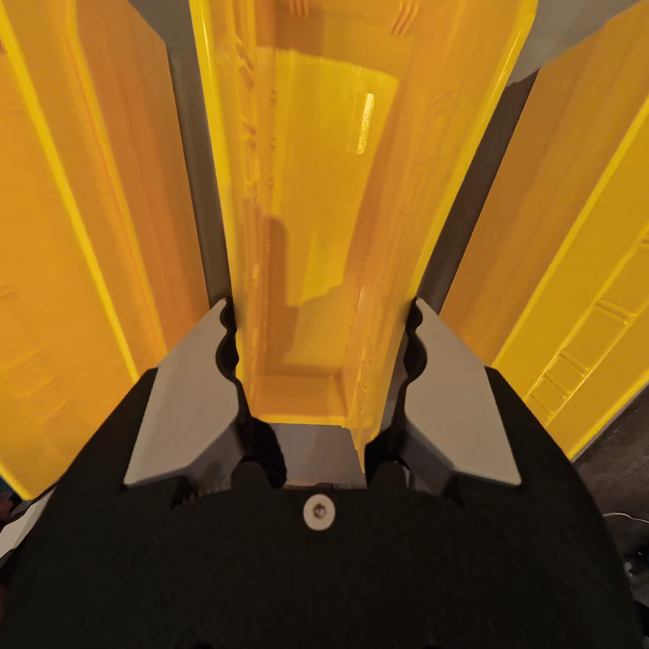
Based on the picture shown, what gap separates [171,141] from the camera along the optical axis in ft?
0.55

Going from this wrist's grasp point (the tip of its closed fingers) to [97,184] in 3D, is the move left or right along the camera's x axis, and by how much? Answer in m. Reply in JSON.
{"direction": "left", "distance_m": 0.086}

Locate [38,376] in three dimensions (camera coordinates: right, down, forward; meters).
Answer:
(-0.188, 0.034, 0.179)

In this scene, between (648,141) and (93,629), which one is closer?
(93,629)

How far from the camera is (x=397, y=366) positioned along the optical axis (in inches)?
11.52

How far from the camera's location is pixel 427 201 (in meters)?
0.12

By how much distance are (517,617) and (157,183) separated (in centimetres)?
20.1

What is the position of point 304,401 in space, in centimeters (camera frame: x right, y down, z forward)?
(-1.8, 7.0, 24.8)

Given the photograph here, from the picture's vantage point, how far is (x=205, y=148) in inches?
7.62

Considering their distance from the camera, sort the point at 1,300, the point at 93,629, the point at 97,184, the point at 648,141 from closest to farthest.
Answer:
the point at 93,629
the point at 97,184
the point at 1,300
the point at 648,141

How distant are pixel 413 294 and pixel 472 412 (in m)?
0.07

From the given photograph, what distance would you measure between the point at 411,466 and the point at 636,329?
0.698 feet

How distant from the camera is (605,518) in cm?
174.6

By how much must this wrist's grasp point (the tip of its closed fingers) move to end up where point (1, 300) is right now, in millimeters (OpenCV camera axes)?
(-182, 1, 2)

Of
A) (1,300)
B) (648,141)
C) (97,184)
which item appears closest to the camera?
(97,184)

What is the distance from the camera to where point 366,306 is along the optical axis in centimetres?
19.7

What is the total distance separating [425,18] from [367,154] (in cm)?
6.5

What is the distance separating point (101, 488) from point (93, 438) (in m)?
0.01

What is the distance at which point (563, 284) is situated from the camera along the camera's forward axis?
0.741ft

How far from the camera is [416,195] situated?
13.3 centimetres

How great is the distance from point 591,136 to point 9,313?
31.8 cm

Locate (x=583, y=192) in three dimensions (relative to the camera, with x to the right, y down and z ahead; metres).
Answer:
(0.118, -0.060, 0.124)

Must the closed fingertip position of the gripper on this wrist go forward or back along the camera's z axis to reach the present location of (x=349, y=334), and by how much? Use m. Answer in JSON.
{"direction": "forward", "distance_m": 0.099}

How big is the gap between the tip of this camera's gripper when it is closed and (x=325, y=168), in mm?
99

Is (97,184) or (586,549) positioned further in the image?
(97,184)

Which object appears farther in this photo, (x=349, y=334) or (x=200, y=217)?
(x=349, y=334)

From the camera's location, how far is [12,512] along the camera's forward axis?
1.019 feet
